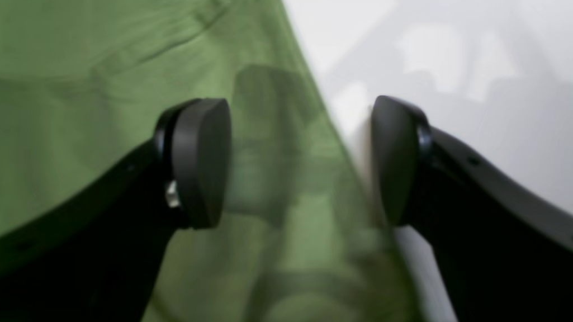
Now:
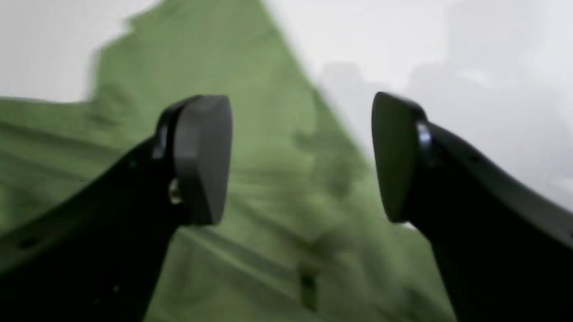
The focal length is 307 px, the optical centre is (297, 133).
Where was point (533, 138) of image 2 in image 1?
[499, 50]
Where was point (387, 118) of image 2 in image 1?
on the gripper
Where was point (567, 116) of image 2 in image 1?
out of view
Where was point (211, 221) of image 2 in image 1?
on the gripper
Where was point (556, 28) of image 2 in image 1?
out of view
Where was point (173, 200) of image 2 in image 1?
on the gripper
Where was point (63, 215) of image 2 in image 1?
on the gripper
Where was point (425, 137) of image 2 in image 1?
on the gripper
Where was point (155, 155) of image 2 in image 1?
on the gripper
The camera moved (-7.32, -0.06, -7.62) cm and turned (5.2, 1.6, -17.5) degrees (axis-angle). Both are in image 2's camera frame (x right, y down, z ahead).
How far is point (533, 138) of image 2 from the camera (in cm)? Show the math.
Same point in image 1: (499, 50)
Lens distortion: small
Corrected for the turn = (499, 50) rotated by (-5.2, -1.6, 17.5) degrees = (496, 141)
Disparity in x = 496 − 533 = -37 px
Pixels from centre = 496 − 297 = 199 px
Depth = (focal length × move right − pixels from centre × move ahead) / disparity = (307 × (-7.32) − 199 × (-7.62)) / (-37) = (-2247.24 − (-1516.38)) / (-37) = -730.86 / (-37) = 19.8 cm
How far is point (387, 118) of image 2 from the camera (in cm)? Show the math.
Same point in image 1: it moves with the camera, so can't triangulate
Estimated depth ≈ 10.1 cm
